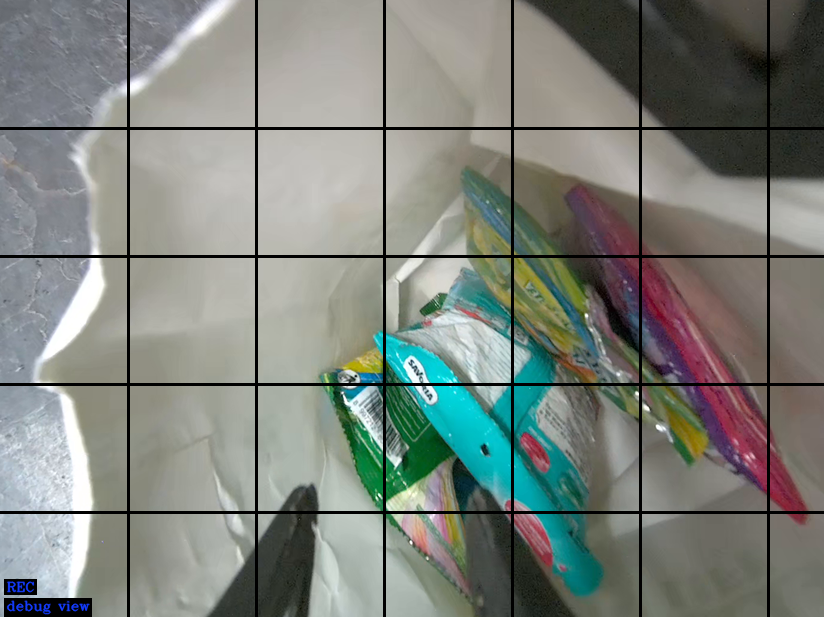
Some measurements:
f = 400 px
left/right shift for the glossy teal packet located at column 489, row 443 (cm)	4.0 right
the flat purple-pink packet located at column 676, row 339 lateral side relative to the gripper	right
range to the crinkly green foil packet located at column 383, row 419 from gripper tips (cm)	10.1
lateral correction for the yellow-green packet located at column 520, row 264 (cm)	5.0 right
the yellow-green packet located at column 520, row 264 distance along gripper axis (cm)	8.7
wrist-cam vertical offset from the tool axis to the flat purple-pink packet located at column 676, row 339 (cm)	0.7 up
